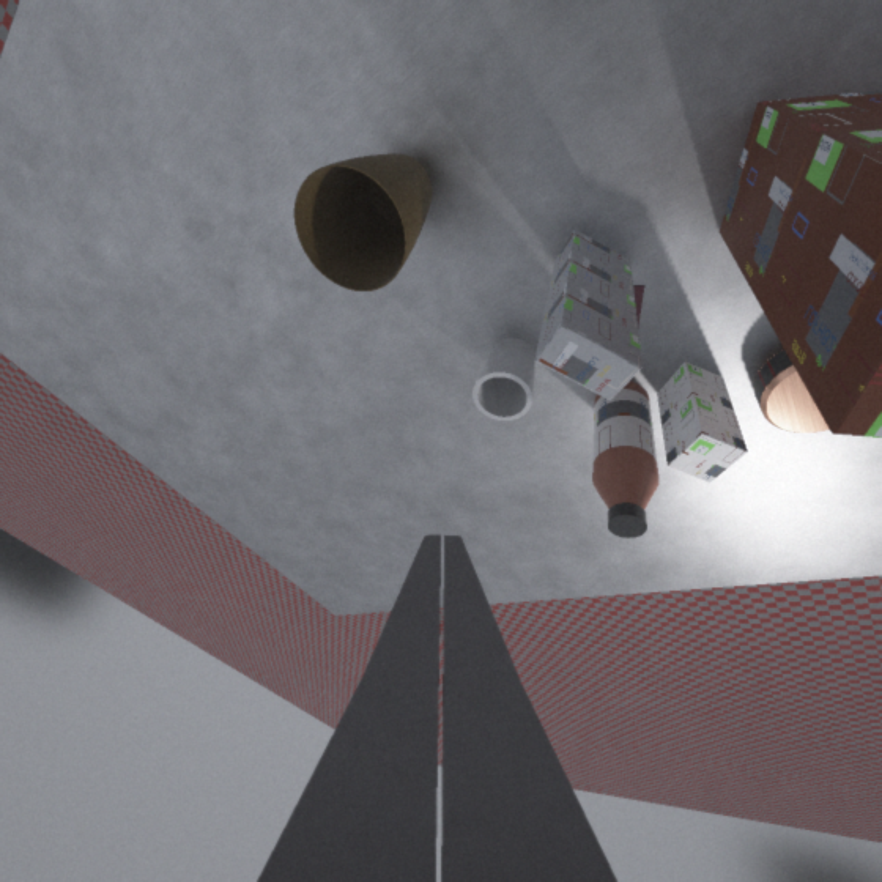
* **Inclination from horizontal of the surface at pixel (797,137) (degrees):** 90
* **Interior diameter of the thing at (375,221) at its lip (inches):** 3.2
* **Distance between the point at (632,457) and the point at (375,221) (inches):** 12.2
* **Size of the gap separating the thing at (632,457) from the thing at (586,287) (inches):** 4.0
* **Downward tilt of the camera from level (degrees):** 45
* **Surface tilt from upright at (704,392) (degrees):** 0
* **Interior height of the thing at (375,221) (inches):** 4.3
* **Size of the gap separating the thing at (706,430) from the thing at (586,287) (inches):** 4.2
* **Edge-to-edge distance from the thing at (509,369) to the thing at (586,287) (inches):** 3.1
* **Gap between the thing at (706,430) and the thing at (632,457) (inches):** 0.3
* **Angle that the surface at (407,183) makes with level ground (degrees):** 83
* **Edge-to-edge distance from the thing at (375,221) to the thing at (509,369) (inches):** 4.9
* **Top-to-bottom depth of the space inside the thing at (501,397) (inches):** 2.6
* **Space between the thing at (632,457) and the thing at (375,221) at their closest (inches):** 9.2
